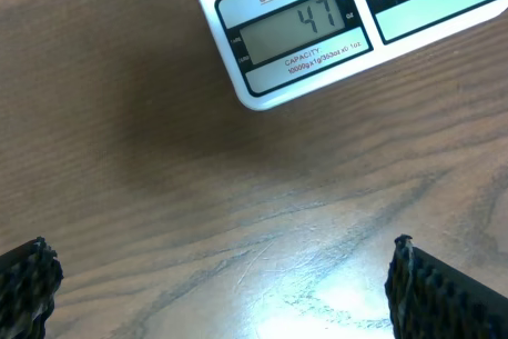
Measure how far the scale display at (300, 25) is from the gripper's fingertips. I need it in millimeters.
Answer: roughly 134 millimeters
